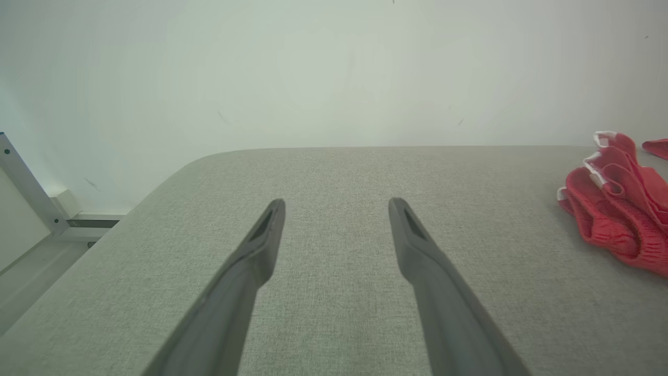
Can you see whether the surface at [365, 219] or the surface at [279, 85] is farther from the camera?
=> the surface at [279, 85]
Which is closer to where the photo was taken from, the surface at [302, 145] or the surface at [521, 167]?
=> the surface at [521, 167]
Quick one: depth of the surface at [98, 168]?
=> 74.5 centimeters
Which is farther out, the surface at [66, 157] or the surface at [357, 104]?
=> the surface at [66, 157]
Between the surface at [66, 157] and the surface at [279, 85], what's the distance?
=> 70.7 centimeters
